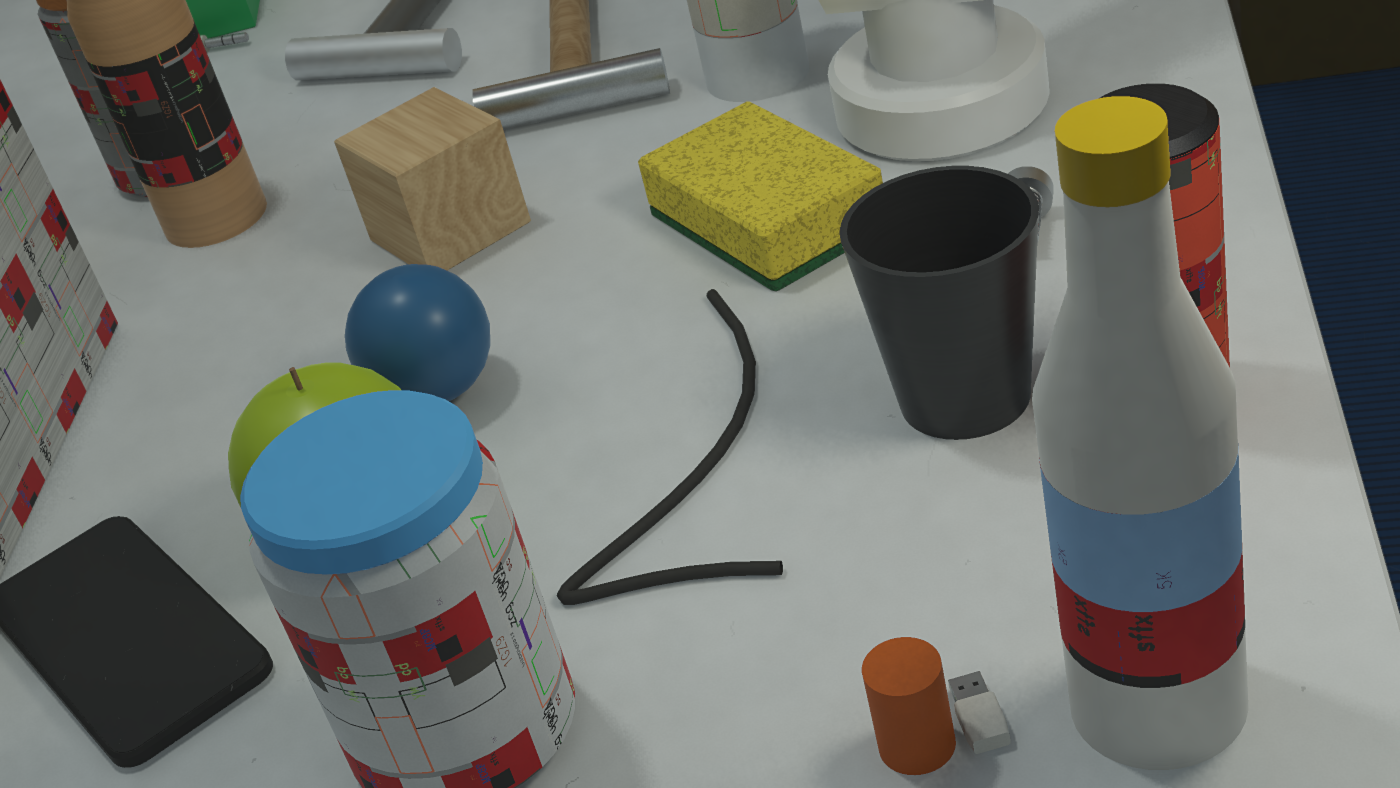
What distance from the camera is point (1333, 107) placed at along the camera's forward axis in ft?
8.688

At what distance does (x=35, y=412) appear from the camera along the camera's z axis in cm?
88.9

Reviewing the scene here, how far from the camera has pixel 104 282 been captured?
103.2cm

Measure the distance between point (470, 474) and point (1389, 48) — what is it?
2379 millimetres

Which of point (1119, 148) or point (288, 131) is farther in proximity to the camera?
point (288, 131)

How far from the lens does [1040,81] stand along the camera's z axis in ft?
3.136

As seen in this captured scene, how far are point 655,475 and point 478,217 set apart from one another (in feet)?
0.754

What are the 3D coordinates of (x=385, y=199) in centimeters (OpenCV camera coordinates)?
(-16.1, -10.0, 95.3)

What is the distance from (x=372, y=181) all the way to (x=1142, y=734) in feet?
1.687

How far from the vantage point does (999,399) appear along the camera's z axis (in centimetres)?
76.3

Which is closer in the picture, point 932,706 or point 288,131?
point 932,706

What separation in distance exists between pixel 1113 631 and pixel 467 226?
480 millimetres

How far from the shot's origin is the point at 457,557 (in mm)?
607

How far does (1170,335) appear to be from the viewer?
1.737ft

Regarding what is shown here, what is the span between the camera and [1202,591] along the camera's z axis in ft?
1.885

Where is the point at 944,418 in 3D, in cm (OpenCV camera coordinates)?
(10.1, 1.0, 76.9)

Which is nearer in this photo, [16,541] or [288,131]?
[16,541]

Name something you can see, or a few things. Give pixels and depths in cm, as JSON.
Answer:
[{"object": "jar", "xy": [409, 594], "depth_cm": 60.3}, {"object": "hammer", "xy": [379, 47], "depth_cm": 114.8}]
